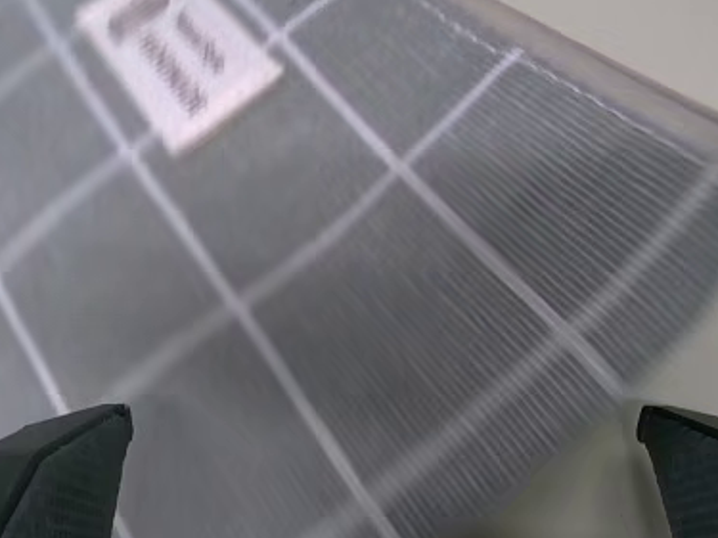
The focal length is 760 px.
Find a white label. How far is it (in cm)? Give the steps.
Position in the image: (190, 66)
Edge pixels: (125, 86), (228, 12)
Apparent span = √((228 − 125)² + (86 − 12)²) = 127 px
Actual span ≈ 2.3 cm
Distance from the camera = focal length × actual span / apparent span = 760 × 2.3 / 127 = 13.8 cm
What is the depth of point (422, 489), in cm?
9.6
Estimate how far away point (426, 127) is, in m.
0.12
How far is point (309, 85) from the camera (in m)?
0.12
